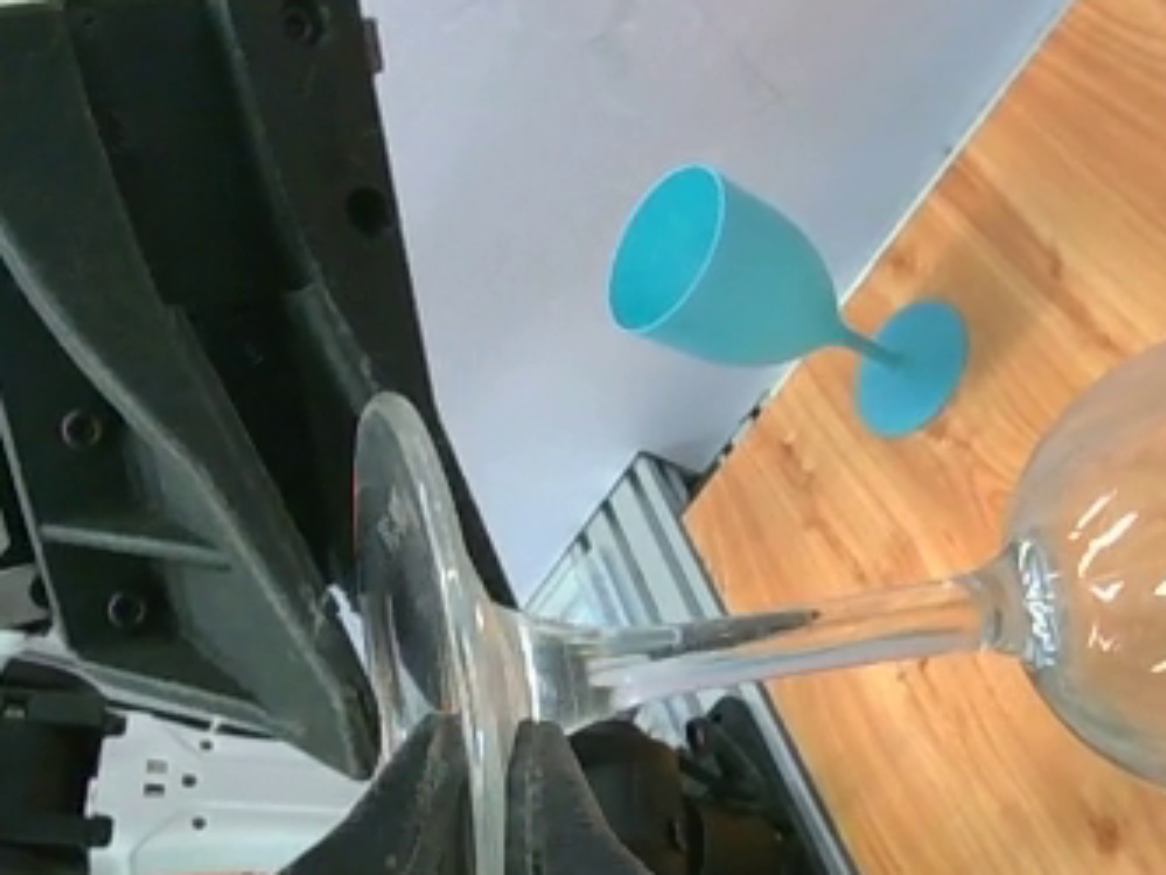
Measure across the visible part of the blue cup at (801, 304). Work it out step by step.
Real size ≈ 18.7 cm
Endpoints: (623, 232), (960, 370)
Size in pixels = √((960 - 623)² + (370 - 232)²) = 364 px
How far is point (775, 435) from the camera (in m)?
0.797
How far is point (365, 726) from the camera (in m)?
0.173
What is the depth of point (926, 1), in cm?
74.1
